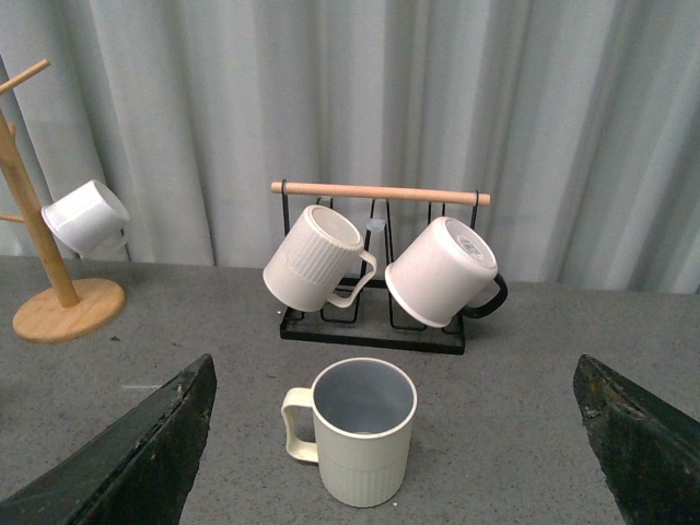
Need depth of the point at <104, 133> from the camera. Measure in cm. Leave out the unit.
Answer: 60.9
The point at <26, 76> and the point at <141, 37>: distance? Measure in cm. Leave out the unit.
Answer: 13.0
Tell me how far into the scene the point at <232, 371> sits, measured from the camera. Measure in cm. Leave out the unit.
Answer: 49.3
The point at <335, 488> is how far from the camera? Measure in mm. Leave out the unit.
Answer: 356
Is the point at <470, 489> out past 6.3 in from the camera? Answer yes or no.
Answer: Yes.
